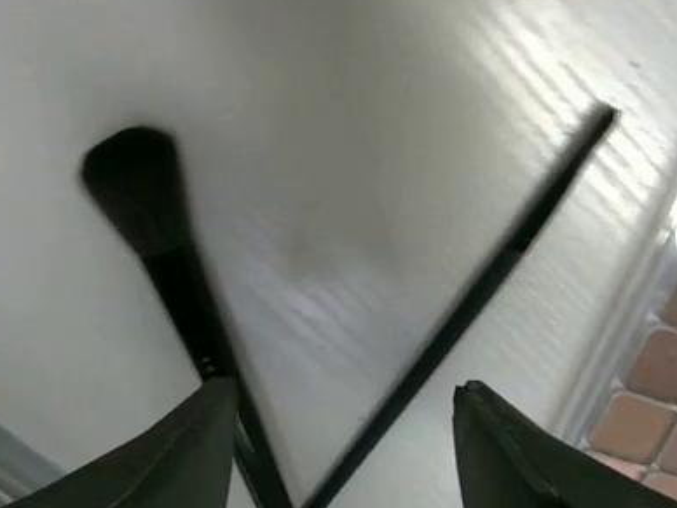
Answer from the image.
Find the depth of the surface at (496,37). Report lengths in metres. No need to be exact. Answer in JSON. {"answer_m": 0.16}
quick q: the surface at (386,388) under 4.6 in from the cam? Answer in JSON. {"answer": false}
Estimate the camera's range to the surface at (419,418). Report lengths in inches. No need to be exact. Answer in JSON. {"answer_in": 8}
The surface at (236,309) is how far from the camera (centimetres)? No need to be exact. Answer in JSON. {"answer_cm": 19}
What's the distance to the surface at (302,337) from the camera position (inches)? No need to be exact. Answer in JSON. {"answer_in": 8}
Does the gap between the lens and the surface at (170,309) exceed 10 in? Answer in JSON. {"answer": false}
